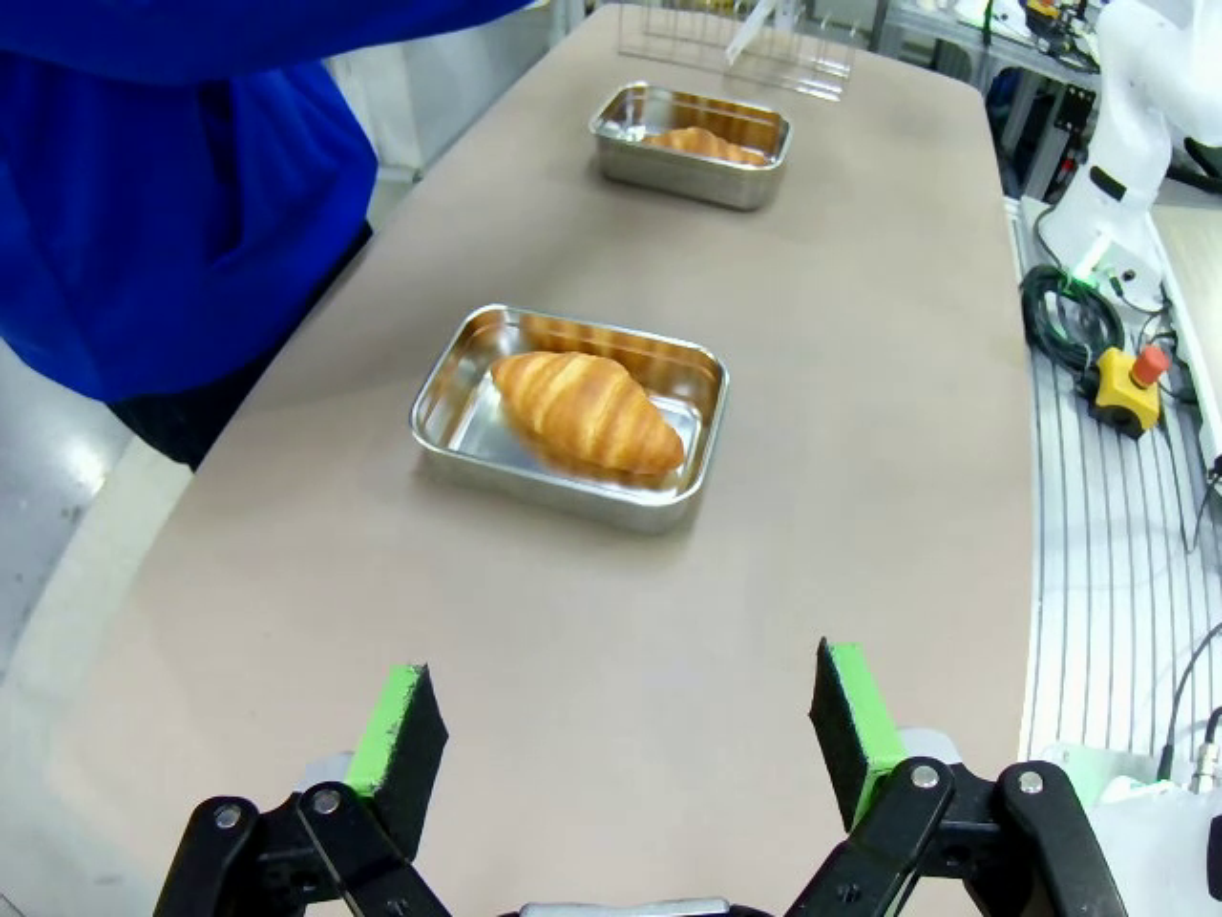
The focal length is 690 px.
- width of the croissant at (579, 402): 70 millimetres
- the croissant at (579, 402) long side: 130 millimetres
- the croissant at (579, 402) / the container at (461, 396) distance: 92 millimetres
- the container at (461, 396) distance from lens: 472 millimetres
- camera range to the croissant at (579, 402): 436 millimetres
